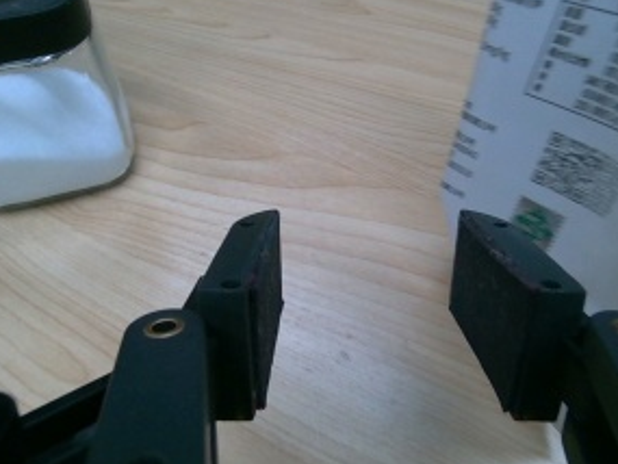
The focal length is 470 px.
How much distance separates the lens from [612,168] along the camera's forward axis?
0.350ft

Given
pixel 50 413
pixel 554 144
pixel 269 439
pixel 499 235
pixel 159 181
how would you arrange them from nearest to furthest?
1. pixel 50 413
2. pixel 499 235
3. pixel 554 144
4. pixel 269 439
5. pixel 159 181

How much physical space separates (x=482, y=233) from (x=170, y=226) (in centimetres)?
14.5

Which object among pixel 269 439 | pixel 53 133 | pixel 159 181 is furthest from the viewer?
pixel 159 181

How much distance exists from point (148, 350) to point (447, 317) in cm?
12.9

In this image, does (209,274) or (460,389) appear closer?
(209,274)

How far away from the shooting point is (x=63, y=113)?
0.20m

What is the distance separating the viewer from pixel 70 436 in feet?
0.21

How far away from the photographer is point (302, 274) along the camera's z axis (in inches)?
7.30

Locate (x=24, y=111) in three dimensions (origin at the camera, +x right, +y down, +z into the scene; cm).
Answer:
(-11.0, -4.7, 18.7)

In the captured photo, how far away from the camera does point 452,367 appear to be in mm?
159

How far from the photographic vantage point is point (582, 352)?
0.07 metres

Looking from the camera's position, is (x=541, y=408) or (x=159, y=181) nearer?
(x=541, y=408)

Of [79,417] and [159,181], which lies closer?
[79,417]

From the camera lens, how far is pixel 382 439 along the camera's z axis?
14.4 cm

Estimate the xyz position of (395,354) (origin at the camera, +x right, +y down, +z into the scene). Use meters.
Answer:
(0.030, 0.043, 0.162)

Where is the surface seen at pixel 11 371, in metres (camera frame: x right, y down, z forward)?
(-0.099, 0.047, 0.162)

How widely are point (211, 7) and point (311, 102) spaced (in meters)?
0.14

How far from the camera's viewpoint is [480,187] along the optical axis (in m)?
0.14

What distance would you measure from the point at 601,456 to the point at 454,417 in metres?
0.09

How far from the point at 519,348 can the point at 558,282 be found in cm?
1.2

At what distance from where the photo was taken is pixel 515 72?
120 mm

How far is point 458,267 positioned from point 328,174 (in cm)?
13.0
